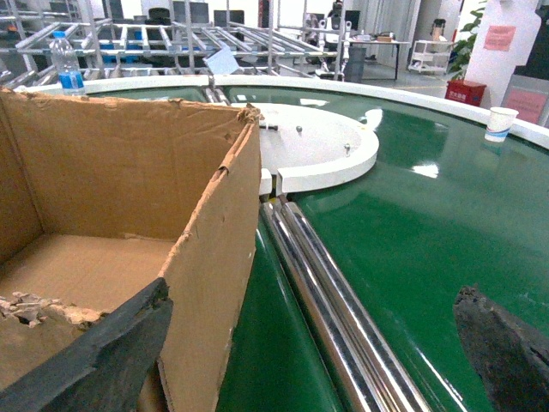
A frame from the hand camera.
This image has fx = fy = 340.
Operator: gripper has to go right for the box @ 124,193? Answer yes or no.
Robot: No
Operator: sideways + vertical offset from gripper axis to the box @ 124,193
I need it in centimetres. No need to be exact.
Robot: It's 22 centimetres left and 13 centimetres down.
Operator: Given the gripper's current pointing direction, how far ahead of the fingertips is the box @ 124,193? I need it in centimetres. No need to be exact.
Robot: Looks like 32 centimetres.
